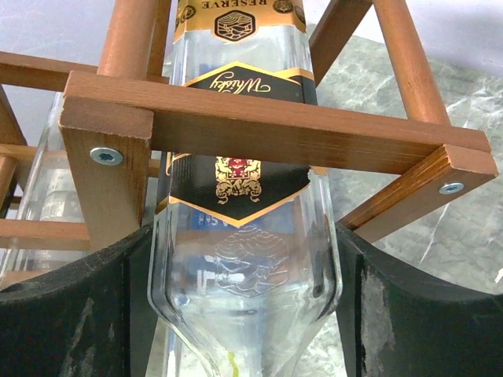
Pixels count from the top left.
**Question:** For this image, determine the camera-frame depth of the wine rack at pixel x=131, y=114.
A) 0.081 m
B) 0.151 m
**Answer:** A

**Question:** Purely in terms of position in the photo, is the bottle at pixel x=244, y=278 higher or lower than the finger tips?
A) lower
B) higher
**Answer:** A

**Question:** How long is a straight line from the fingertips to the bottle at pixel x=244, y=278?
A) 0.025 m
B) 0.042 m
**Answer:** B

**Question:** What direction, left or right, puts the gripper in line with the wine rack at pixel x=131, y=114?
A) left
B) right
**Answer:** A

